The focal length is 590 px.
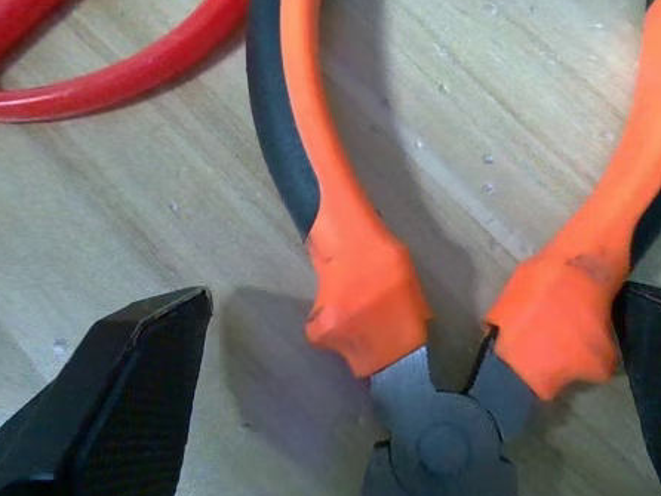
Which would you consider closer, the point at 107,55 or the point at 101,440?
the point at 101,440

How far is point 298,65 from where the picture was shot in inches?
4.00

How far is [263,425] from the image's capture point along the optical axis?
0.104 metres

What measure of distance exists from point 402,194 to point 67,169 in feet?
0.218

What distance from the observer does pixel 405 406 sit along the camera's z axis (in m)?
0.090

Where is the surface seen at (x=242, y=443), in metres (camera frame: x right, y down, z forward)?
(-0.016, 0.035, 0.104)

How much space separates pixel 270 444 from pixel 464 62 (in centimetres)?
8.1

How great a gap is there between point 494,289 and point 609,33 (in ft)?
0.186

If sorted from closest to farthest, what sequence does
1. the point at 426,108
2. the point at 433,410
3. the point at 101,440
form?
the point at 101,440, the point at 433,410, the point at 426,108

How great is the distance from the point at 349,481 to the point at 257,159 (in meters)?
0.062

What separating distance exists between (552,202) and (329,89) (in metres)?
0.048

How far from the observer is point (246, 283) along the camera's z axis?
0.110 meters

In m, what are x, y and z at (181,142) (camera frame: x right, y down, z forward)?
(-0.029, -0.021, 0.117)

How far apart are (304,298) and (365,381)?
0.061 ft

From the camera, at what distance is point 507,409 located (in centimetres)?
9.0

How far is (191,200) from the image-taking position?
115 millimetres

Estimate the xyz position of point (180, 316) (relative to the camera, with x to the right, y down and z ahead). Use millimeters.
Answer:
(-22, 10, 86)

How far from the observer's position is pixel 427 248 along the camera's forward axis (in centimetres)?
10.8

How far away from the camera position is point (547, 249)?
0.097m

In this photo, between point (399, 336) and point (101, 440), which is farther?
point (399, 336)

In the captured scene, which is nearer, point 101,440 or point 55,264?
point 101,440

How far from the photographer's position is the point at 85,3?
12.6 cm

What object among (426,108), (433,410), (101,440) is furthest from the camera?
(426,108)
